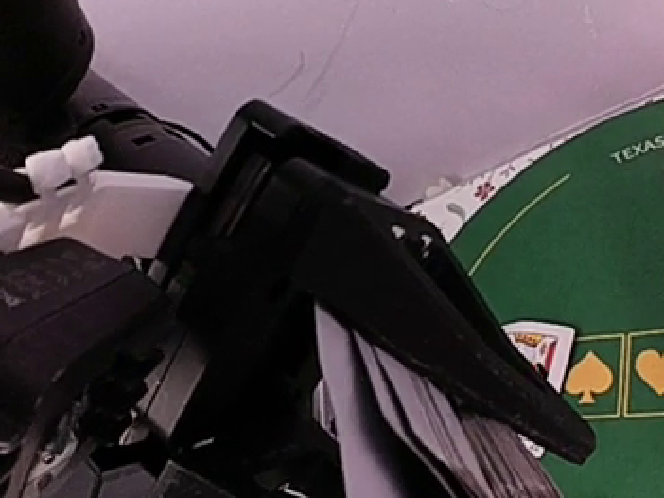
Q: At what distance from the camera does the surface at (x=487, y=250) appear in cm? Answer in JSON.
A: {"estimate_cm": 46.9}
Q: Say how much deeper the surface at (x=93, y=497) sits than the surface at (x=617, y=385). Report lengths in cm. Answer in JSON.
A: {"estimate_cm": 20.3}
Q: Tell me how far into the scene the surface at (x=629, y=154) sits, measured from the camera. Report lengths in cm. Answer in JSON.
A: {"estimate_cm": 44.5}
Q: In this image, is the surface at (x=354, y=419) over 5 centimetres away from the camera? Answer in JSON.
A: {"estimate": true}
Q: what is distance of the surface at (x=184, y=19) to the camera
Report lengths in cm. Answer in JSON.
A: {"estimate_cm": 50.8}
